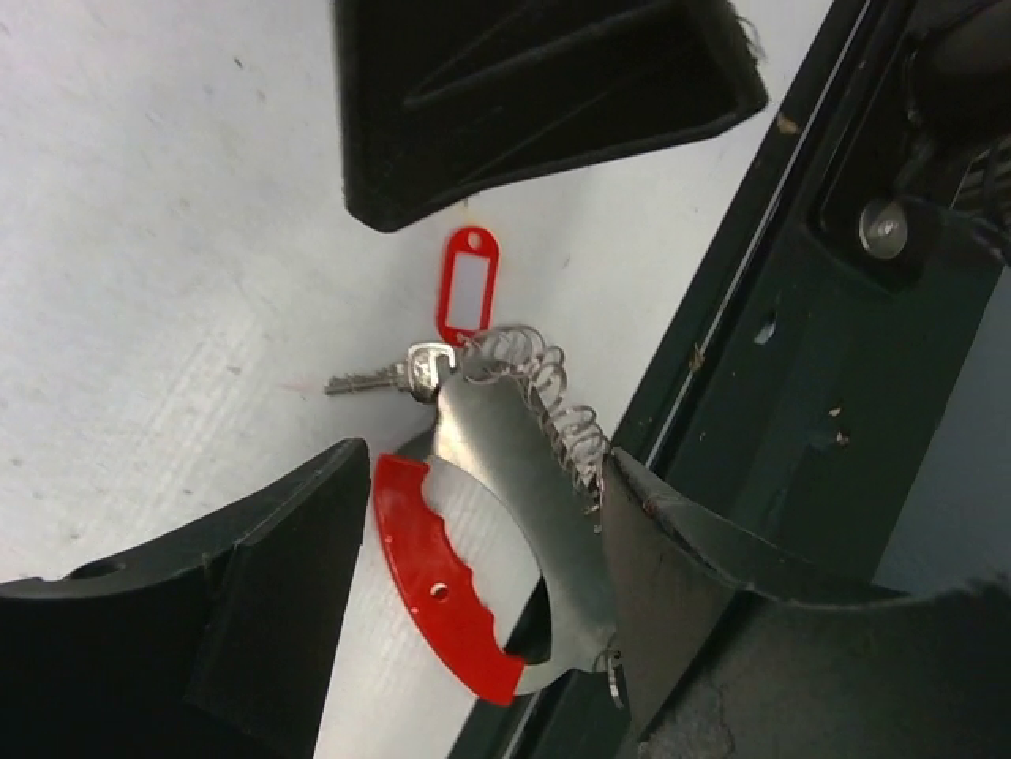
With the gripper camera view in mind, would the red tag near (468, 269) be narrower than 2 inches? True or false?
true
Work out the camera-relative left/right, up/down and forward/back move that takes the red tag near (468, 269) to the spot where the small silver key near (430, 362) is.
0.6 inches left, 1.5 inches down, 0.2 inches back
